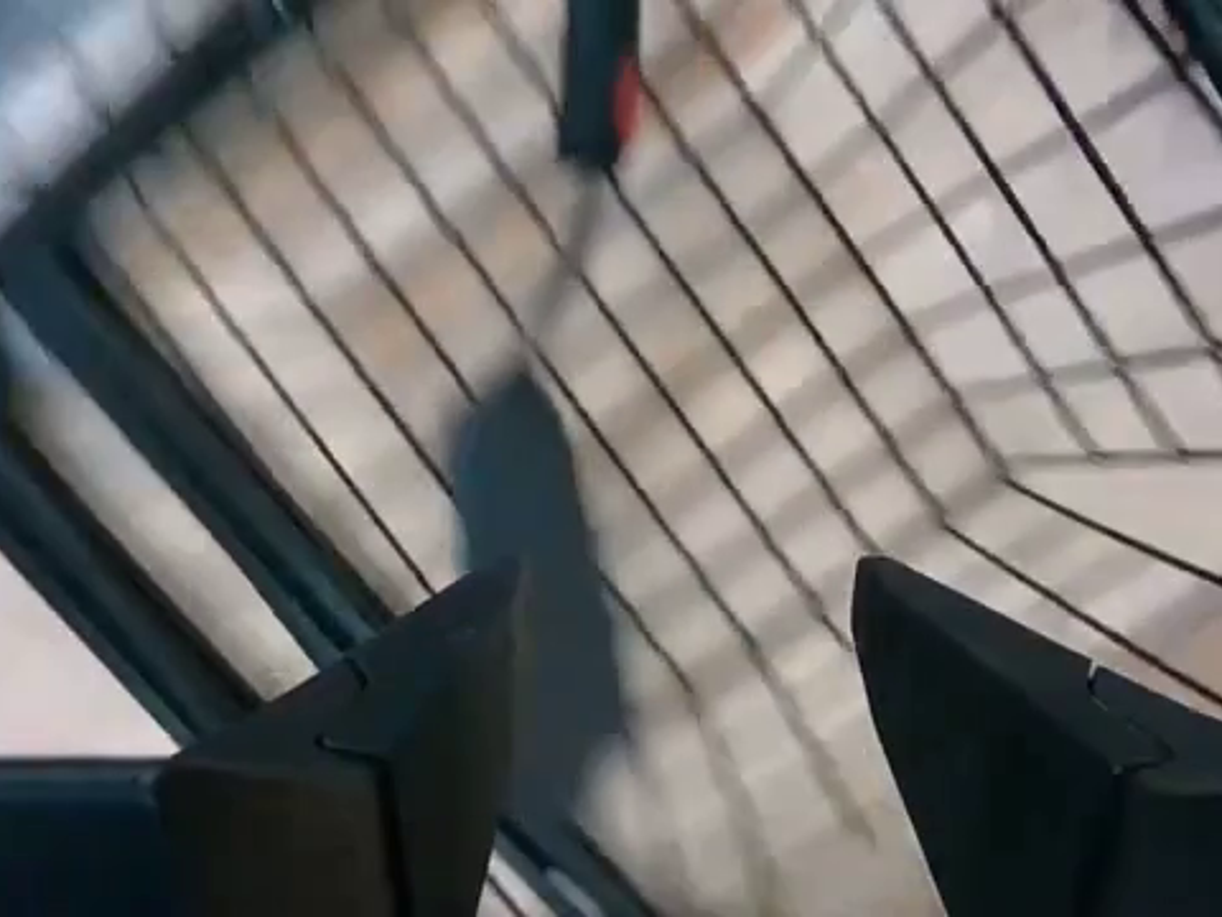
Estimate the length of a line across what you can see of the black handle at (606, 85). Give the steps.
Physical size ≈ 2.4 cm
Edges: (563, 85), (637, 85)
Size in pixels = 637 − 563 = 74 px
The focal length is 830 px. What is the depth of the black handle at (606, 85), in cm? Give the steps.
Depth = focal length × physical size / size in pixels = 830 × 2.4 / 74 = 26.9 cm
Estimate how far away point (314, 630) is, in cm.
27.7
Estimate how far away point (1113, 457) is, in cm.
27.5
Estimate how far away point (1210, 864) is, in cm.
5.1
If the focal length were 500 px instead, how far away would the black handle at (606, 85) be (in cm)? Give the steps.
Depth = focal length × physical size / size in pixels = 500 × 2.4 / 74 = 16.2 cm
